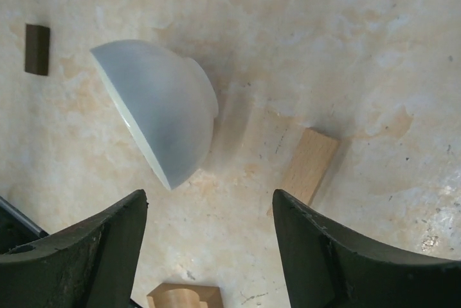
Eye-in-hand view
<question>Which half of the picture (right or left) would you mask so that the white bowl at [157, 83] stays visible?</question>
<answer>Right</answer>
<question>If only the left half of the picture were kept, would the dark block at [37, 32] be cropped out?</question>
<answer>No</answer>
